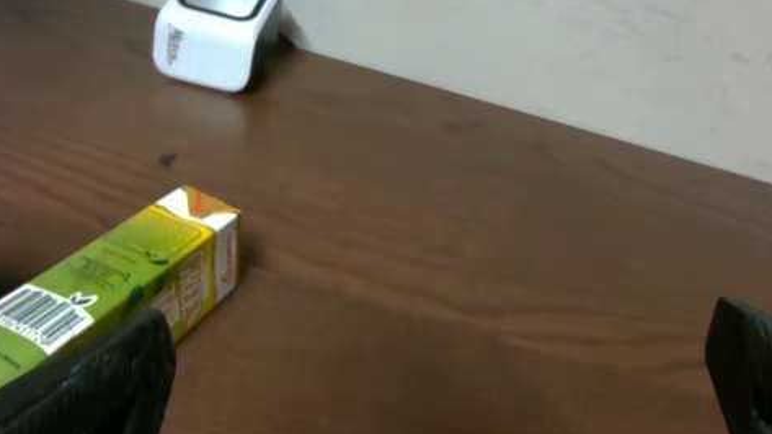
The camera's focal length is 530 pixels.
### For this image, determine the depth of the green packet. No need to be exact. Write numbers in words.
nine inches

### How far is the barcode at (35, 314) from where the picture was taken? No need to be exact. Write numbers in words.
eight inches

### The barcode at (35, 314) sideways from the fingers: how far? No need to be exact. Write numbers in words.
left by six inches

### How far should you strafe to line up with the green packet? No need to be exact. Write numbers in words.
left by five inches

